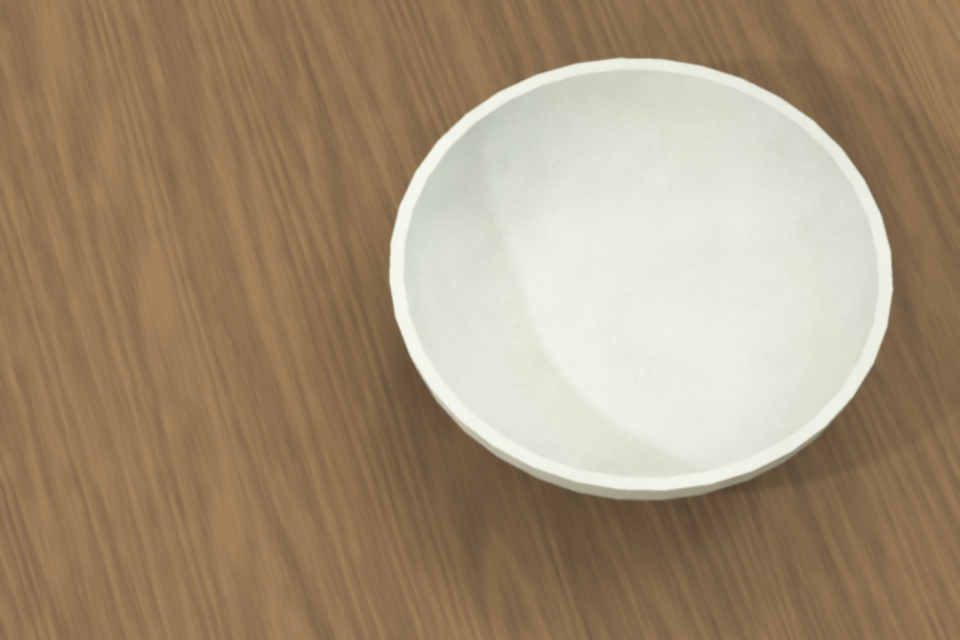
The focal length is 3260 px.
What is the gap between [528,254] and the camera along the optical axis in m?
0.774

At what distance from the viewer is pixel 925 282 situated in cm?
77.7

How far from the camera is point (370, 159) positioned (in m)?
0.793

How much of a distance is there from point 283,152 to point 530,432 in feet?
0.331

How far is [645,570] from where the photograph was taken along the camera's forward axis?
0.739m

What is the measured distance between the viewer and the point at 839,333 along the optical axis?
29.51 inches

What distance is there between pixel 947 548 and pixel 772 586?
0.136 ft

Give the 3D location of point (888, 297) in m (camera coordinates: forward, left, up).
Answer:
(0.735, -0.092, 0.005)

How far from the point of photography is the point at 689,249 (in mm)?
777

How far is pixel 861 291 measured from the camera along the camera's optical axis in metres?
0.747

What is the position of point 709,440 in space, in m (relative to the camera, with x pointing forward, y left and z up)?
(0.749, -0.053, -0.028)

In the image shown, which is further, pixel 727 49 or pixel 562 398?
pixel 727 49

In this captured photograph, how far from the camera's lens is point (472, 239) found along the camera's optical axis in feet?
2.516

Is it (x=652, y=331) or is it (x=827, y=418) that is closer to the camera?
(x=827, y=418)

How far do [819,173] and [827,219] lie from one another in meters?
0.011

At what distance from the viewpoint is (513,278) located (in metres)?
0.771

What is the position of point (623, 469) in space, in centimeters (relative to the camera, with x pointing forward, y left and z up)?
(74.1, -3.3, -3.4)

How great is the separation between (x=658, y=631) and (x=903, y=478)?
0.069 meters

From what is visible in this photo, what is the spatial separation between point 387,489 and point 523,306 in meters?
0.056
